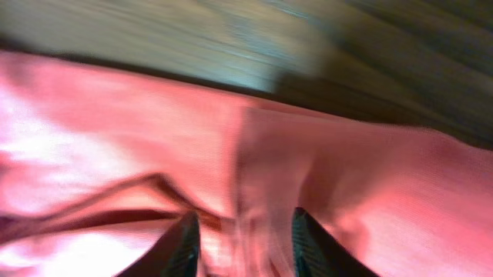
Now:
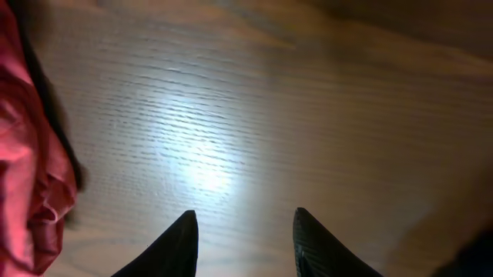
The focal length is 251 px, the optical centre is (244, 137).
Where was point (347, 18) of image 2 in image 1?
out of view
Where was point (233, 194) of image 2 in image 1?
out of view
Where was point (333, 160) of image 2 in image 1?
out of view
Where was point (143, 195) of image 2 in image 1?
out of view
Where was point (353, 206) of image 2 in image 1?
out of view
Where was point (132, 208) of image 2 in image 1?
out of view
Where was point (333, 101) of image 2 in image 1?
out of view
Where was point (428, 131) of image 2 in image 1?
out of view
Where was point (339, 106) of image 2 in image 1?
out of view
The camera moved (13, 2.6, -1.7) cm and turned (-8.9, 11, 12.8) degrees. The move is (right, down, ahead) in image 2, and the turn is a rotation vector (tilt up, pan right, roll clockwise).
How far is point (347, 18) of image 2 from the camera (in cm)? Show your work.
In image 1: out of view, so can't triangulate
Estimated depth ≈ 13.2 cm
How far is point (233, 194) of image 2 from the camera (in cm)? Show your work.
In image 1: out of view, so can't triangulate
Estimated depth ≈ 19.1 cm
